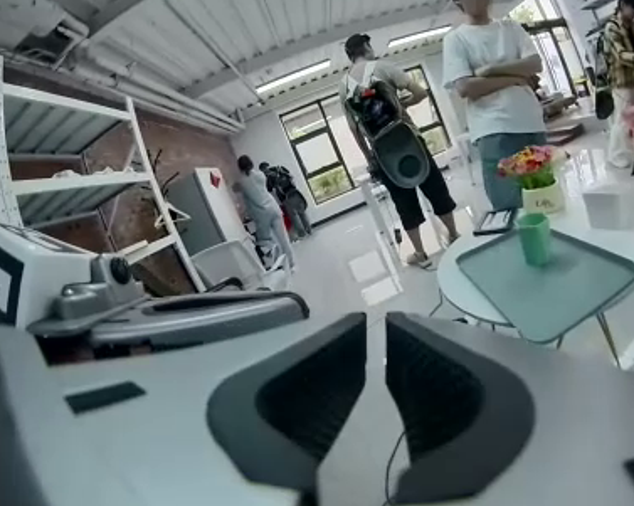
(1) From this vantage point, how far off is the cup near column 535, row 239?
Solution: 0.37 m
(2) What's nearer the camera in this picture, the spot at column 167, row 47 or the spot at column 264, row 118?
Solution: the spot at column 167, row 47
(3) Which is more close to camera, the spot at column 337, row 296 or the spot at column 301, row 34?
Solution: the spot at column 337, row 296
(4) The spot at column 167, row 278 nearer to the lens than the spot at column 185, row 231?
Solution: yes
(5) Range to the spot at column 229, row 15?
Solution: 1.87 m
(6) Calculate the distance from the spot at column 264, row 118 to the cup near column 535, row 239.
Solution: 4.68 m
